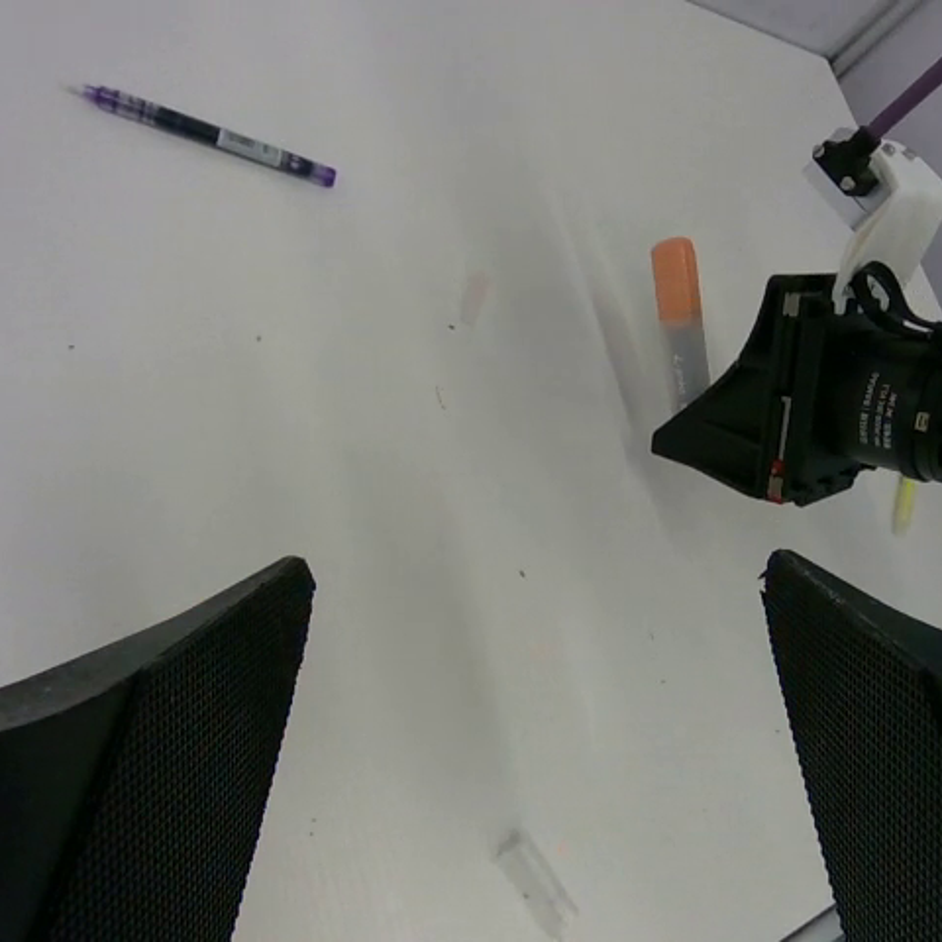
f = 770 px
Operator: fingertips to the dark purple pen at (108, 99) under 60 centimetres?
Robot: Yes
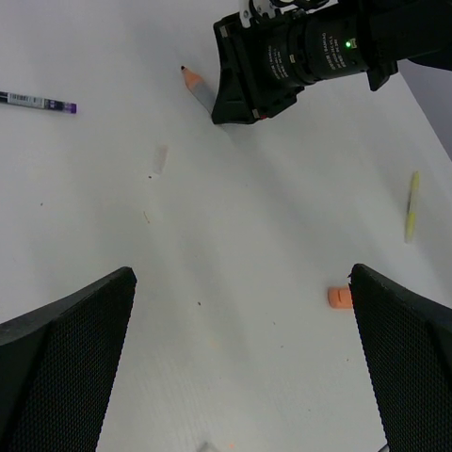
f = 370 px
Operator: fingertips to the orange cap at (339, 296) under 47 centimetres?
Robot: Yes
